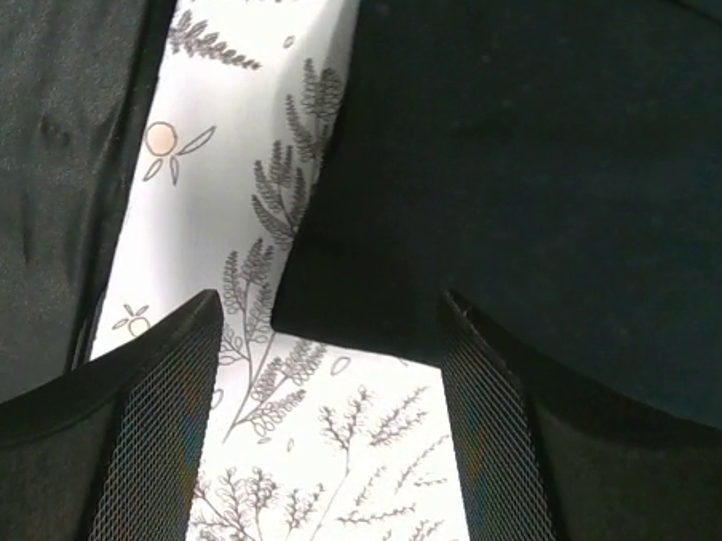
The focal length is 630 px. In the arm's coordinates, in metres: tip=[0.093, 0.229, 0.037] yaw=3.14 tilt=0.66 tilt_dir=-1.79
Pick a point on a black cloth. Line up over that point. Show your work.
Black cloth: at (590, 134)
Where the gripper would land: (313, 272)
Error right in the picture ≈ 0.076 m
Error up in the picture ≈ 0.037 m
Picture right, in the arm's axes = (cos(yaw), sin(yaw)) = (cos(3.14), sin(3.14)) = (-1.000, 0.002)
Picture up, in the arm's axes = (-sin(yaw), cos(yaw)) = (-0.002, -1.000)
Move = error right * picture right + error up * picture up = 0.076 * (-1.000, 0.002) + 0.037 * (-0.002, -1.000) = (-0.076, -0.037) m
New position = tip + move = (0.093, 0.229) + (-0.076, -0.037) = (0.017, 0.192) m
Distance to move = sqrt((-0.076)^2 + (-0.037)^2) = 0.085 m
Lined up before moving (within 0.02 m)? 0.085 >= 0.02, so no
